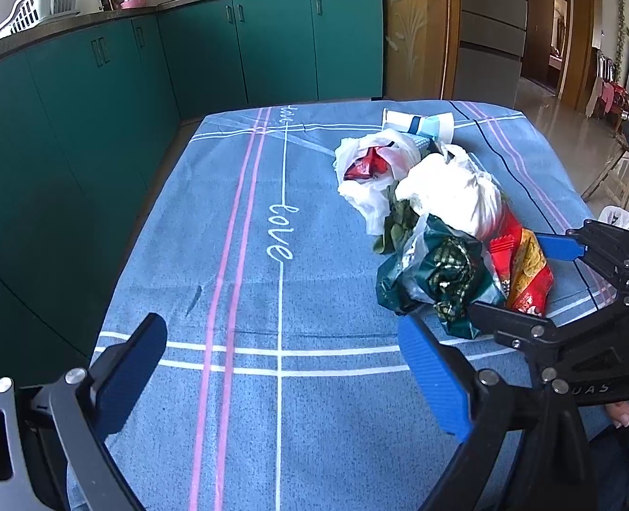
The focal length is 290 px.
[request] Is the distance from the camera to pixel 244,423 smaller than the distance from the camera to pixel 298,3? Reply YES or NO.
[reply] YES
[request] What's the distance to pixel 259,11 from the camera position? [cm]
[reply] Around 113.9cm
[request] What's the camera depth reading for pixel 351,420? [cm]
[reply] Around 14.6cm
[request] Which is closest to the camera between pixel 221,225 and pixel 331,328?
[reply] Pixel 331,328
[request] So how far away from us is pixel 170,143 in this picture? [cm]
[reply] Around 134.1cm
